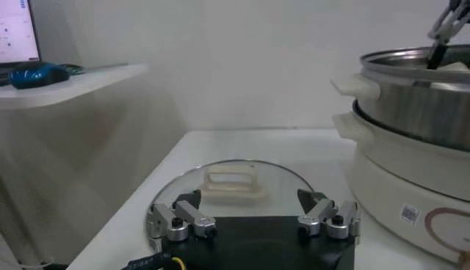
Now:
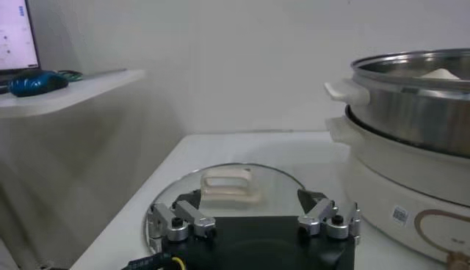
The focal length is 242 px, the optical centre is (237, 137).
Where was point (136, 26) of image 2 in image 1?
[139, 20]
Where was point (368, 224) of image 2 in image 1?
[377, 223]
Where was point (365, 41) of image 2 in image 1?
[371, 37]
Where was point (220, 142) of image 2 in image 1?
[223, 139]
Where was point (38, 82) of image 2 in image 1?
[39, 74]
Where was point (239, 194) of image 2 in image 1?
[243, 190]
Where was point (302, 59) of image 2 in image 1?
[307, 55]
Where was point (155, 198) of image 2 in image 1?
[157, 194]
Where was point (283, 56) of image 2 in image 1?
[288, 52]
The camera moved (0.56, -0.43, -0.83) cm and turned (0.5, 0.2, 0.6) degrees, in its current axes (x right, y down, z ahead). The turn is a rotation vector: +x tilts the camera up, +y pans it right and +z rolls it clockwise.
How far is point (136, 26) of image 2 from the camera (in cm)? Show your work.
In image 1: (139, 20)
Lens distortion: small
Without the rotation = (139, 20) rotated by (-0.5, -0.2, -0.6) degrees = (137, 23)
Parallax in y = 23 - 26 = -3 px, too small to triangulate
Depth ≈ 65.2 cm
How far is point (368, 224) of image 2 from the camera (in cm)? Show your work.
In image 1: (377, 223)
Lens distortion: small
Without the rotation = (377, 223) rotated by (-0.5, -0.2, -0.6) degrees = (377, 224)
Parallax in x = 377 - 368 = 9 px, too small to triangulate
Depth ≈ 35.1 cm
